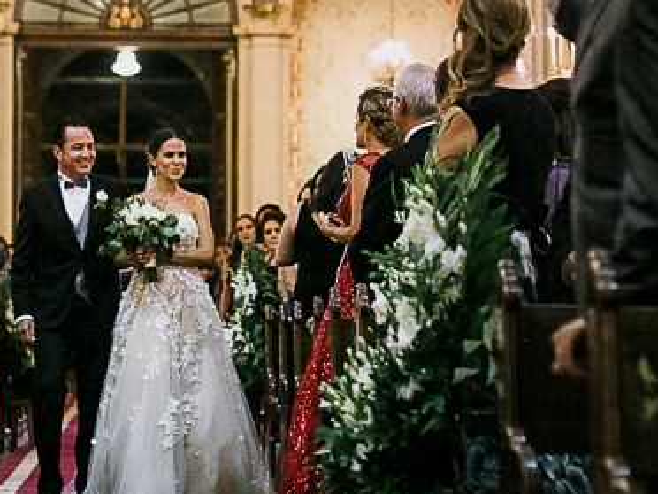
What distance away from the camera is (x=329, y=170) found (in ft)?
26.7

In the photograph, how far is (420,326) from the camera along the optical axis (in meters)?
4.49

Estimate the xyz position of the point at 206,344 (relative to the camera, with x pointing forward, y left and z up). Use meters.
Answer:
(8.47, 0.57, -0.45)

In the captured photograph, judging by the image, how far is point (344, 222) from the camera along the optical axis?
757 centimetres

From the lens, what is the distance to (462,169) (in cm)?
464

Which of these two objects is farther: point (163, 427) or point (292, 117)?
point (292, 117)

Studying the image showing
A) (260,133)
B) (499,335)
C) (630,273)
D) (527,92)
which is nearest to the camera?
(630,273)

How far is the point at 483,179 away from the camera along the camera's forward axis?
15.1ft

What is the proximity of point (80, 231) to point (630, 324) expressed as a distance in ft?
19.4

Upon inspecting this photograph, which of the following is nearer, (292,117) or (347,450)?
(347,450)

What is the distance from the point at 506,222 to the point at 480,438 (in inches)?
23.1

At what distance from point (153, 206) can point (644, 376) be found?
5.58 m

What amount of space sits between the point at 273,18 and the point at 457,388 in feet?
49.0

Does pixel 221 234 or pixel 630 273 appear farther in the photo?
pixel 221 234

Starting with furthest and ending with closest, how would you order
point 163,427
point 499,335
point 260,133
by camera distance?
1. point 260,133
2. point 163,427
3. point 499,335

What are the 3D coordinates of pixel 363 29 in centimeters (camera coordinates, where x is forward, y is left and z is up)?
(2029, -38, 242)

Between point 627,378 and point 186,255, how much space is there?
558cm

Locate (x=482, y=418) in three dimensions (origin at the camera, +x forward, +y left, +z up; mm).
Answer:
(4502, -369, -415)

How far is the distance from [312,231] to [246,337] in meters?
2.23

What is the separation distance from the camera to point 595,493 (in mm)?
3169

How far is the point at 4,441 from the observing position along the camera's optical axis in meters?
12.8

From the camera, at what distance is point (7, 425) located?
523 inches

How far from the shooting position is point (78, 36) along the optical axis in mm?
19238
